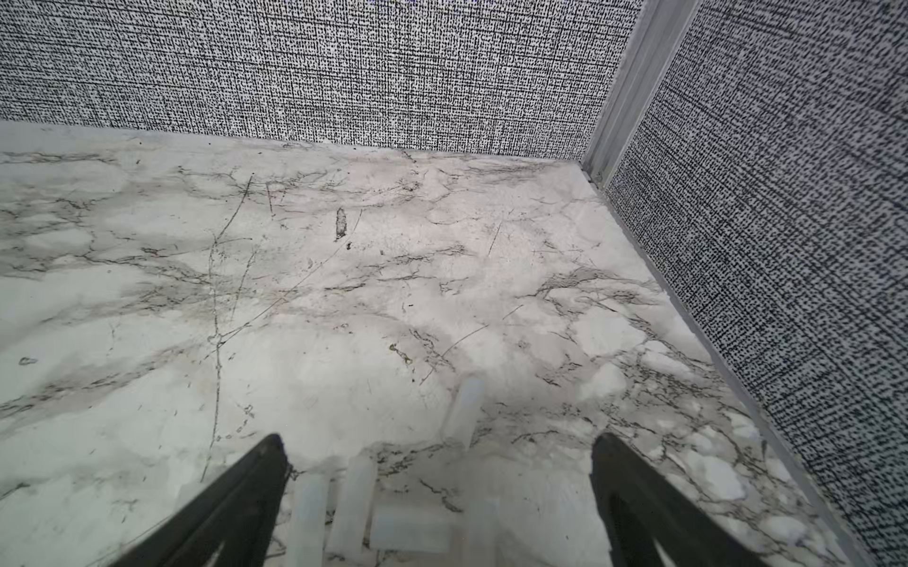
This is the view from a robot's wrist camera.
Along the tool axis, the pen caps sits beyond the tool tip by 30 mm.
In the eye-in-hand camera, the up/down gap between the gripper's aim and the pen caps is 74 mm down.
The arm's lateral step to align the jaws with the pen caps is 46 mm to the left.
